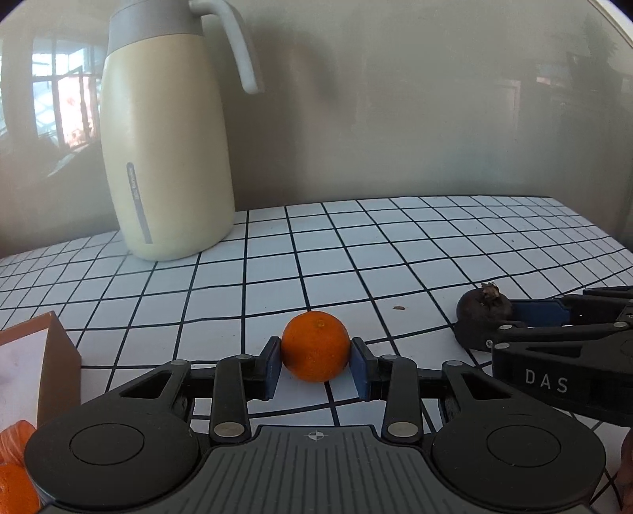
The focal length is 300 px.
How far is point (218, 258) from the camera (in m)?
0.277
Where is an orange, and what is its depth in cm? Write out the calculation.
Position in the image: (315, 346)
Edges: (315, 311), (315, 382)
Size in the image = 382 - 311 = 71 px
Physical size ≈ 3.6 cm
Depth = focal length * physical size / size in the image = 300 * 3.6 / 71 = 15.2 cm
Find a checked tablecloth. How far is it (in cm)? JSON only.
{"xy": [356, 253], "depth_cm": 27.8}
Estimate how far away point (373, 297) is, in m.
0.225
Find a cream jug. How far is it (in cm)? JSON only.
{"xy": [166, 150], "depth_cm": 22.0}
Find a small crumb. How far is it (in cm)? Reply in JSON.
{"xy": [398, 307], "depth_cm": 21.4}
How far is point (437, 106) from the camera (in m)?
0.367
